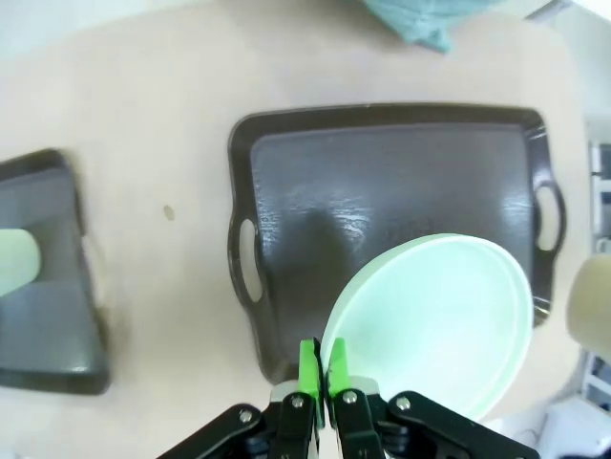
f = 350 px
Depth of point <232, 237> from the viewer?
It's about 35 centimetres away.
Guess how far point <459, 81> is from the lens.
About 38 centimetres from the camera.
please estimate depth for point <582, 181>
I'd say 44 centimetres.
Going by depth from the camera, is point <571, 229> the nearer one relative to point <142, 97>? Reply YES or NO.
NO
Find the depth of point <379, 293>.
It's 17 centimetres away.
How far into the scene is point <230, 142>, counting from the camera?
That's 33 centimetres.
Estimate how far point <230, 142> lies from point <232, 237> in the physical scene.
Approximately 10 centimetres.
Kindly provide the distance between point <571, 229> and point <379, 293>.
Estimated: 48 centimetres.
